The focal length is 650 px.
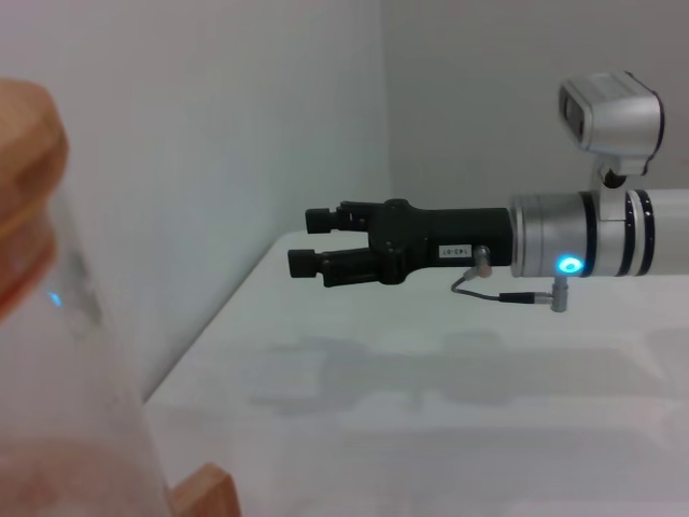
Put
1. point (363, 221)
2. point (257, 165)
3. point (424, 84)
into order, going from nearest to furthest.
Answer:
point (363, 221) < point (257, 165) < point (424, 84)

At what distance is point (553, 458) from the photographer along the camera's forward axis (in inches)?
17.32

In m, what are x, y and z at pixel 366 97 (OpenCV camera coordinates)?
(0.048, -0.264, 1.059)

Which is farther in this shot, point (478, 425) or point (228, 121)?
point (228, 121)

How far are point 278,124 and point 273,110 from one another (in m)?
0.018

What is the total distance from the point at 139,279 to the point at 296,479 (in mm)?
214

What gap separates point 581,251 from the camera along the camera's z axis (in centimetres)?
35.5

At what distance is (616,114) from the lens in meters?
0.308

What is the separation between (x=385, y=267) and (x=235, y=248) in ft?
1.203

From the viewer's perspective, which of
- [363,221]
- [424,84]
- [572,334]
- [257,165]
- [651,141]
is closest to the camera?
[651,141]

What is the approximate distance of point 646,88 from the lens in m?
0.317

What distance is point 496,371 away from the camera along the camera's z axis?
1.723ft

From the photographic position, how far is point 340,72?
0.963m

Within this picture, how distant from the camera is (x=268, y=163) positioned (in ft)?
2.505

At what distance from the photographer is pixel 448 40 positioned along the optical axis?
3.290ft

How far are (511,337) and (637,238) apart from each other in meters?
0.227

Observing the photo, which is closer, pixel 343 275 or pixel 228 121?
pixel 343 275

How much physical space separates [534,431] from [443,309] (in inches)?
6.74

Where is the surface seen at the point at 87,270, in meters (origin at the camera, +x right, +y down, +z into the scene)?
(-0.182, 0.007, 0.483)

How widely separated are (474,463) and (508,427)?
0.043 meters

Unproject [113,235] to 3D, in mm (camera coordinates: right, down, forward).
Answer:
(-174, -20, 513)

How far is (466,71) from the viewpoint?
1.015 m

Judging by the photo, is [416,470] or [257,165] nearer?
[416,470]
